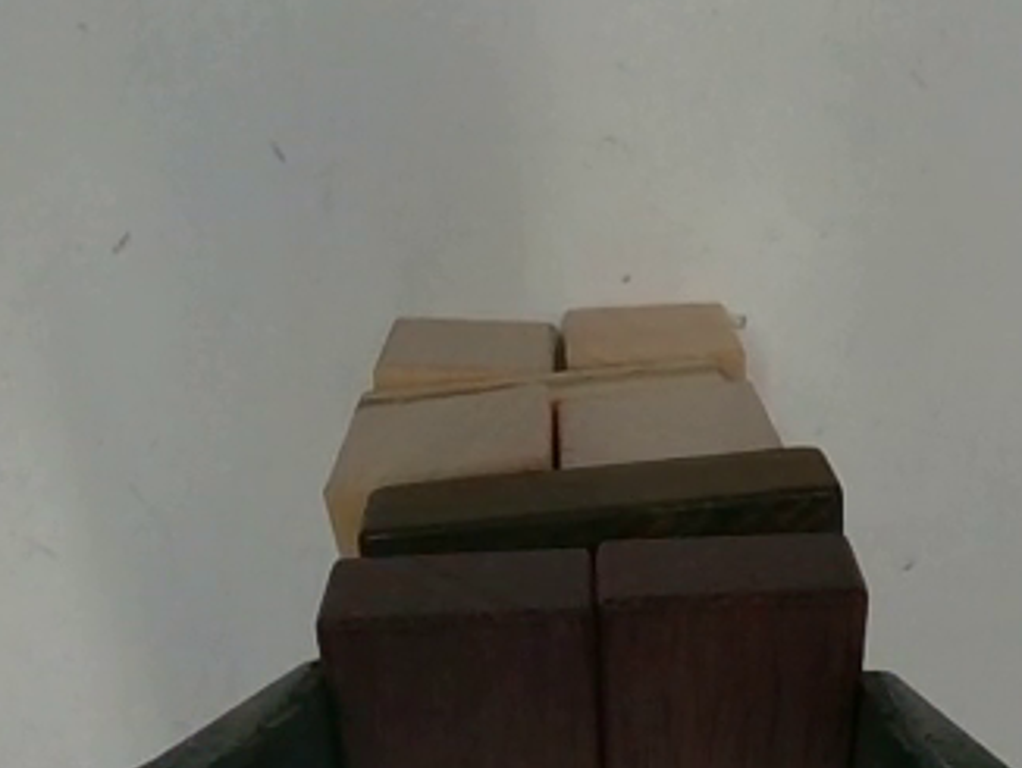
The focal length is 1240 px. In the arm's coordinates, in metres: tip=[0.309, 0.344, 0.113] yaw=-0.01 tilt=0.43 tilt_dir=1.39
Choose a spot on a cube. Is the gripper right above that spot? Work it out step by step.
Cube: at (732, 631)
Going straight down, the gripper lands at: (599, 692)
Gap right in the picture ≈ 0.015 m
Gap up in the picture ≈ 0.012 m
Picture right, in the arm's axes = (cos(yaw), sin(yaw)) = (cos(-0.01), sin(-0.01)) = (1.000, -0.010)
Picture up, in the arm's axes = (-sin(yaw), cos(yaw)) = (0.010, 1.000)
Move = gap right × picture right + gap up × picture up = 0.015 × (1.000, -0.010) + 0.012 × (0.010, 1.000) = (0.015, 0.012) m
Goal = tip + move = (0.309, 0.344) + (0.015, 0.012) = (0.324, 0.356) m
Length of the move = √(0.015² + 0.012²) = 0.019 m
Lined up (within 0.02 m)? 0.019 < 0.02, so yes
